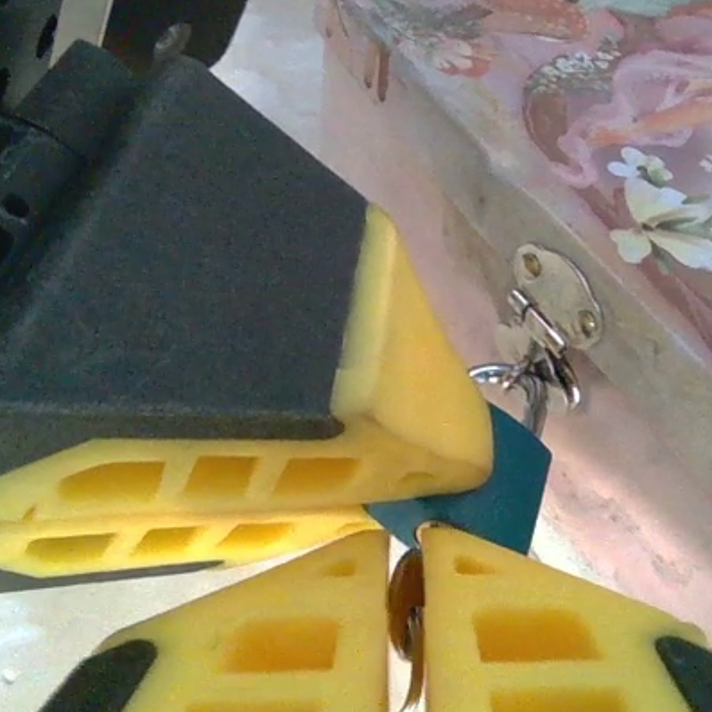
Prompt: What's the remaining forward stroke to the padlock at column 506, row 479? Use a full sentence.
Response: Along where the gripper points, the separation between its tips and the padlock at column 506, row 479 is 1.2 centimeters.

Prompt: Sideways and up-down adjustment to point the claw at the padlock at column 506, row 479? Use a full sentence.
Response: The gripper is lined up with the padlock at column 506, row 479 once it moves 1.5 centimeters right and 0.4 centimeters up.

